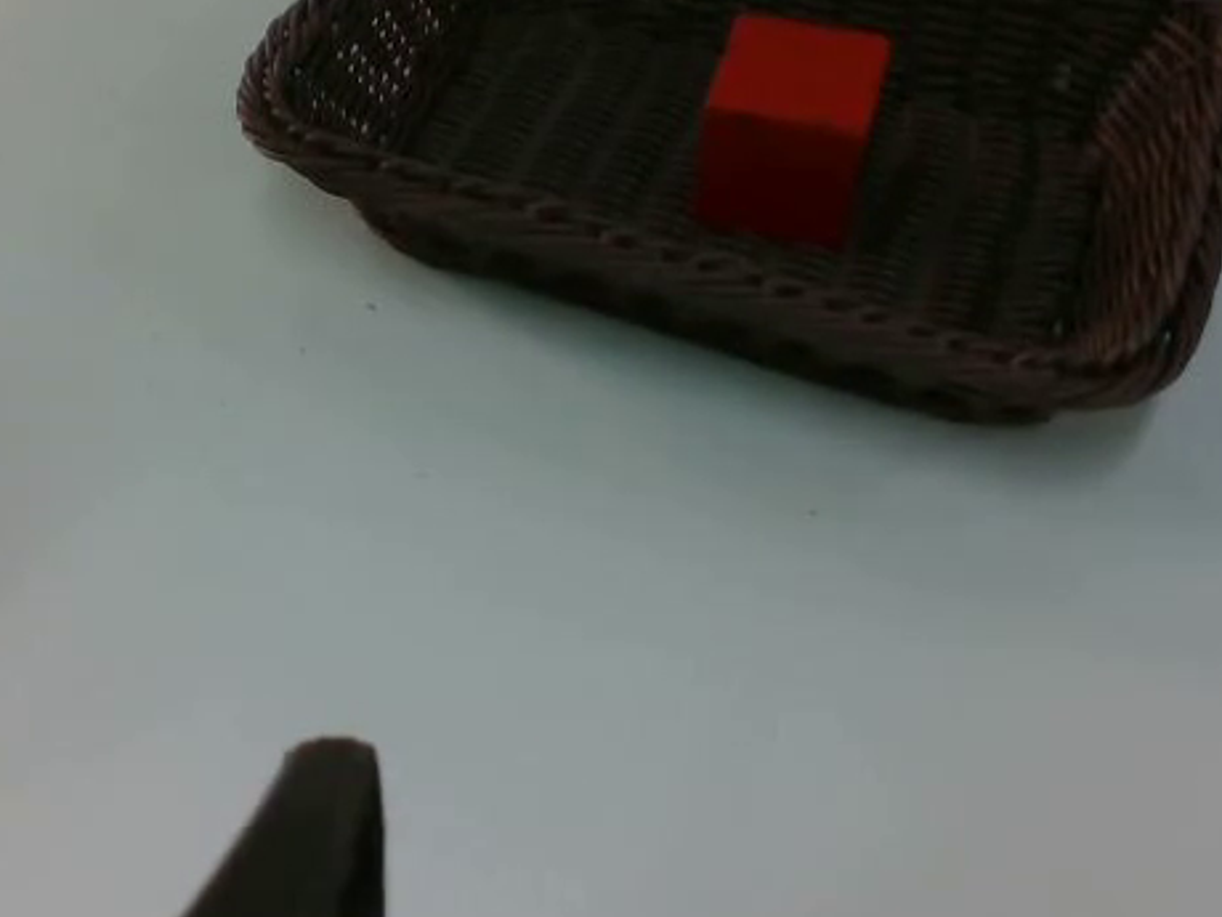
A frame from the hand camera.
[INFO] the red cube measured width (centimetres): 4.9
[INFO] depth to the red cube (centimetres): 48.8
